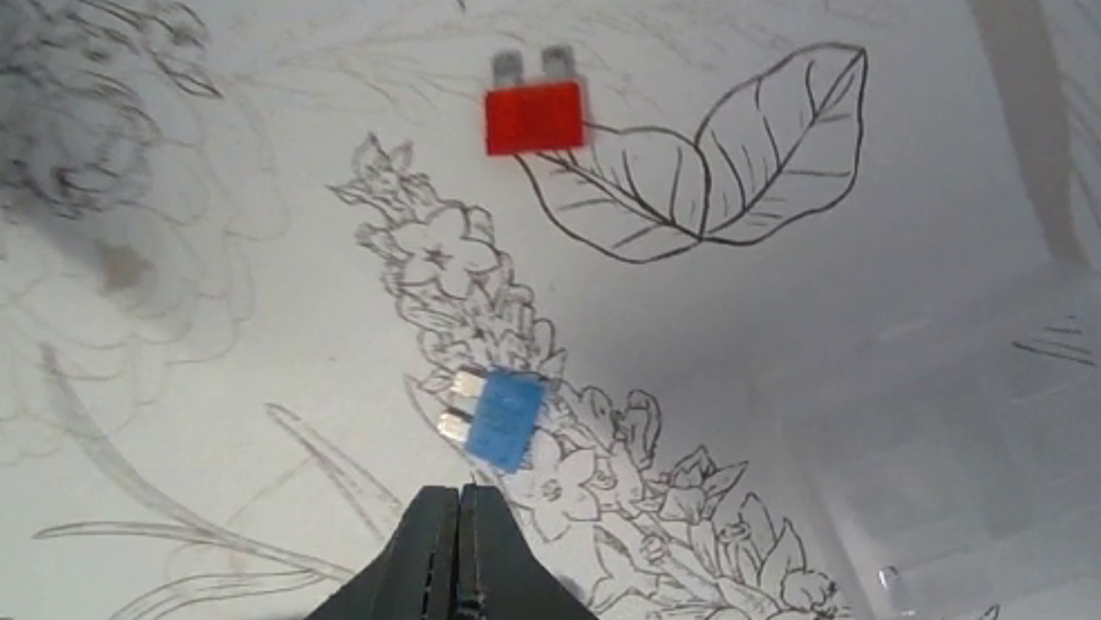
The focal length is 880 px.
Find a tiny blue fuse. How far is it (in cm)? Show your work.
Location: (509, 397)
Opposite edges: (475, 456), (506, 372)
Span in the image = sqrt((506 - 475)^2 + (456 - 372)^2) = 90 px
Real span: about 1.9 cm
Depth = focal length * real span / span in the image = 880 * 1.9 / 90 = 18.6 cm
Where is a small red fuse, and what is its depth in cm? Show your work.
Location: (533, 117)
Opposite edges: (486, 101), (582, 101)
Span in the image = 582 - 486 = 96 px
Real span: about 1.8 cm
Depth = focal length * real span / span in the image = 880 * 1.8 / 96 = 16.5 cm
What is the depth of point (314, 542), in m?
0.200
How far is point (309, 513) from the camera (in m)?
0.199
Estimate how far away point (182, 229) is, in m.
0.189
